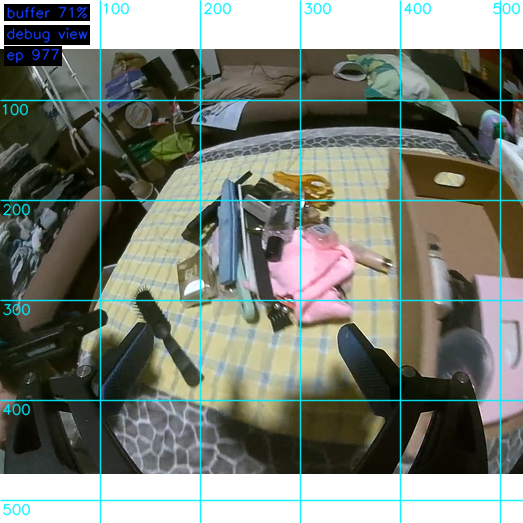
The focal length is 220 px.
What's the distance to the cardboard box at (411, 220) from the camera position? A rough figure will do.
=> Approx. 189mm.
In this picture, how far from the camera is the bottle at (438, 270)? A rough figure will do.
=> Approx. 187mm.
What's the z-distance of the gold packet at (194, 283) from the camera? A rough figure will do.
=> Approx. 291mm.
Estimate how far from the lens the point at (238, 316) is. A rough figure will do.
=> Approx. 276mm.
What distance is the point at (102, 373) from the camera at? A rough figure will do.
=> Approx. 61mm.
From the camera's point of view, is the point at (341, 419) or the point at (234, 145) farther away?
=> The point at (234, 145).
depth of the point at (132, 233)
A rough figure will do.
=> Approx. 909mm.
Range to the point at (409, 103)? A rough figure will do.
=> Approx. 621mm.
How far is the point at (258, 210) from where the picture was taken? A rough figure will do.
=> Approx. 311mm.
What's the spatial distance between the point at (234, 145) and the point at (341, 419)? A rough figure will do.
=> Approx. 659mm.
